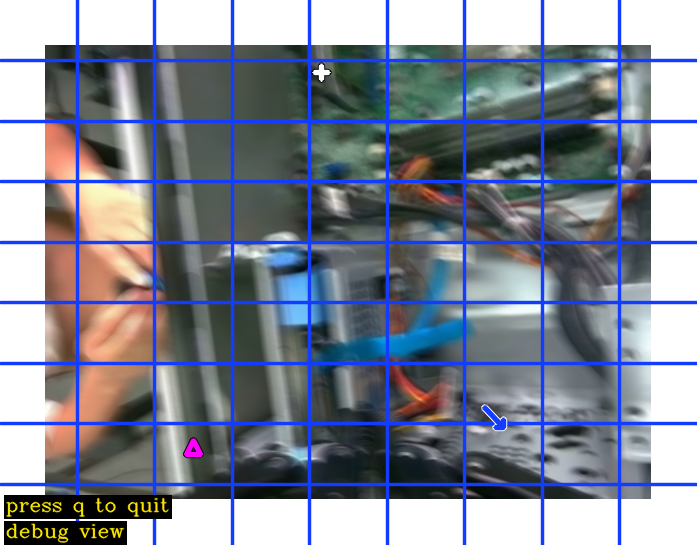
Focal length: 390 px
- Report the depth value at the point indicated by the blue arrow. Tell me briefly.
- Roughly 25.7 centimeters from the viewpoint.
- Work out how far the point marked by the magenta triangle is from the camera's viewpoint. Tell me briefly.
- It's about 22.2 centimeters away.
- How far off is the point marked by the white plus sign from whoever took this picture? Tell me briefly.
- Somewhere near 26.3 centimeters.
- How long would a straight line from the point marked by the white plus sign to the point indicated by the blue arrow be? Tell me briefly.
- roughly 26.8 centimeters
